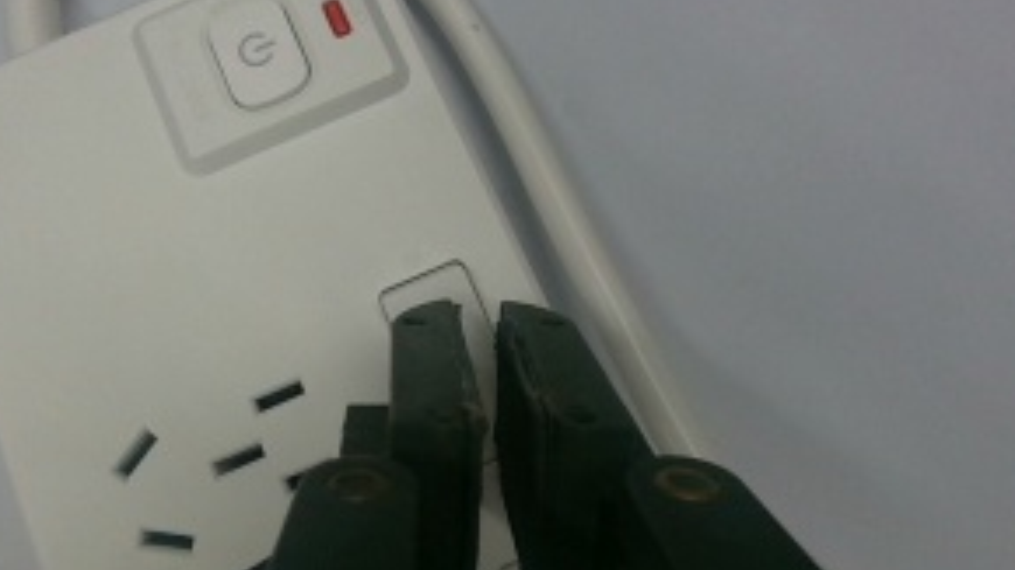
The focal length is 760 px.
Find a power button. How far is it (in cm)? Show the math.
Location: (253, 36)
Endpoints: (223, 67), (296, 35)
Span in pixels = √((296 - 223)² + (67 - 35)²) = 80 px
Real span ≈ 1.3 cm
Distance from the camera = focal length · real span / span in pixels = 760 · 1.3 / 80 = 12.3 cm
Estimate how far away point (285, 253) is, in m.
0.116
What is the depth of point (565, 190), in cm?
13.2
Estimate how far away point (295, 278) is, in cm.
11.6
